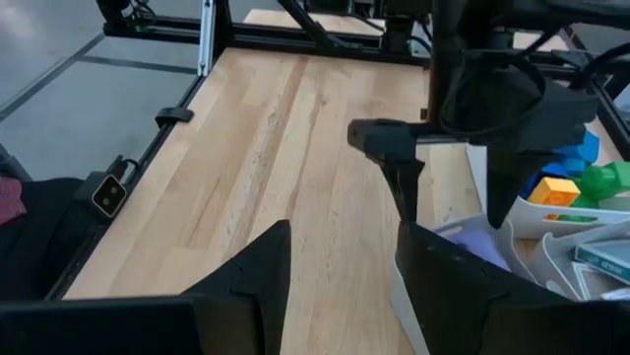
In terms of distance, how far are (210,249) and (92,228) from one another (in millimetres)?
160

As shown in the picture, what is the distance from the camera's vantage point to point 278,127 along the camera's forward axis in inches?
20.81

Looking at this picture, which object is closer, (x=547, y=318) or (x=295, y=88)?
(x=547, y=318)

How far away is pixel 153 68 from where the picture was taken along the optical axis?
80.66 inches

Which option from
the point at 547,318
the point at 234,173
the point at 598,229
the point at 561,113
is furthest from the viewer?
the point at 234,173

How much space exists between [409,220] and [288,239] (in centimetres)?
18.6

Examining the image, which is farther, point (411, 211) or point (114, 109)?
point (114, 109)

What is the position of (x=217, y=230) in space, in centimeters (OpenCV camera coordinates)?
(-12.8, 6.6, 40.7)

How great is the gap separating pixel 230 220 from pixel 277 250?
35.4 cm

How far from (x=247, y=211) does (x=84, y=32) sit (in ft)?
9.051

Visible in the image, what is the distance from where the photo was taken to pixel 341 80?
61.2 centimetres

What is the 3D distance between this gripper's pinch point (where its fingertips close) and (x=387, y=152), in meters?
0.126

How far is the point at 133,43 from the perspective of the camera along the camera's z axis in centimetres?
223.3

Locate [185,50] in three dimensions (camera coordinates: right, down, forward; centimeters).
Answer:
(-90.0, -87.9, 216.7)

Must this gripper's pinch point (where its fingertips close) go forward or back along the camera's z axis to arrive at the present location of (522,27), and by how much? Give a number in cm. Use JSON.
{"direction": "forward", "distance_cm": 8.6}

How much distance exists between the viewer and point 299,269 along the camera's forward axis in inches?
14.80

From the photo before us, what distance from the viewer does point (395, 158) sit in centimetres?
22.6

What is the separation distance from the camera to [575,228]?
1.173 ft

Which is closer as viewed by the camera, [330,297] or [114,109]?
[330,297]

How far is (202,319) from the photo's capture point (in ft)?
0.129

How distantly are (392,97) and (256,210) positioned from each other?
330 mm

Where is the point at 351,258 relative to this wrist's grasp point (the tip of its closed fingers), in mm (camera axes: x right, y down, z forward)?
(32, 78, 277)

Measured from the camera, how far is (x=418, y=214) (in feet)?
1.398

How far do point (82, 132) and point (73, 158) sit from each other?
0.619ft

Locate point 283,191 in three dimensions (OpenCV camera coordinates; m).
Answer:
(-0.046, 0.018, 0.447)

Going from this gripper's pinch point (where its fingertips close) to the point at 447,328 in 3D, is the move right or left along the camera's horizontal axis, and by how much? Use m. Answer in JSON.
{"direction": "right", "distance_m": 0.020}

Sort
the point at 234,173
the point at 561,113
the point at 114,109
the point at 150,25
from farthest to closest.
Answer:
the point at 114,109, the point at 150,25, the point at 234,173, the point at 561,113
